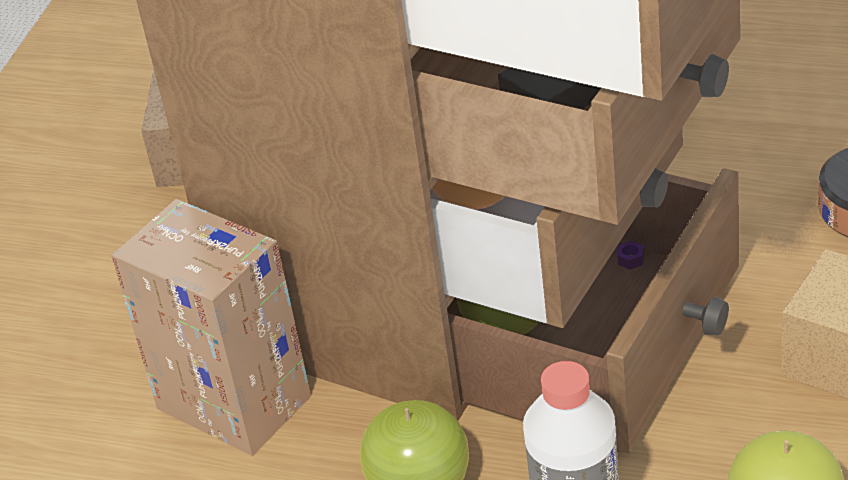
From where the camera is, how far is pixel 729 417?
1351 millimetres

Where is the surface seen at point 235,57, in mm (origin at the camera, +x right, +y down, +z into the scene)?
(-121, -118, 1239)

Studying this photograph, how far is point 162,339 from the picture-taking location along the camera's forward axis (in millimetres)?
1349

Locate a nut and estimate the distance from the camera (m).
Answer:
[633,251], 1.469 m

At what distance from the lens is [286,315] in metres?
1.351

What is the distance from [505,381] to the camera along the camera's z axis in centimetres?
134.2

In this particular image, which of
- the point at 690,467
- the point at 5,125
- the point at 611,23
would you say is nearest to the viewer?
the point at 611,23

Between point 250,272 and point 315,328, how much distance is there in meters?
0.106

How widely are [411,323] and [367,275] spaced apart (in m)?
0.046

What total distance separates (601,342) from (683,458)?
0.119m

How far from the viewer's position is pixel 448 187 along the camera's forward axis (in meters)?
1.337

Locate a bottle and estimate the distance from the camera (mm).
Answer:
(570,429), 1213 mm

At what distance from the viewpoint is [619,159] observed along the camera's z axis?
1158mm

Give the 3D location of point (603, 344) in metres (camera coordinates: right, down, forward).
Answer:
(0.131, 0.076, 1.403)

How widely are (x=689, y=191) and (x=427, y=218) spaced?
253 mm

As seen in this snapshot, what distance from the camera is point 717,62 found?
3.927 feet

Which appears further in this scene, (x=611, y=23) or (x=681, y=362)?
(x=681, y=362)

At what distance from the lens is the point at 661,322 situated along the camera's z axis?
1.315 m
